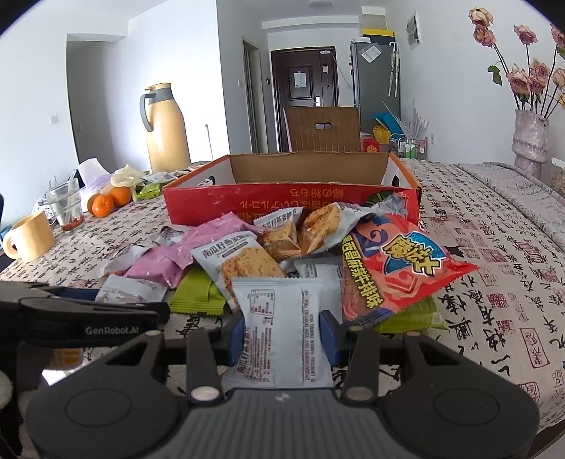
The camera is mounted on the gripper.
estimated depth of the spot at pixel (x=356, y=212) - 0.22m
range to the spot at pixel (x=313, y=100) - 4.17m
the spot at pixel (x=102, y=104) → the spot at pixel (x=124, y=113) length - 0.50m
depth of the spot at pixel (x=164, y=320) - 0.19m
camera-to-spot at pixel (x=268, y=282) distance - 0.14m
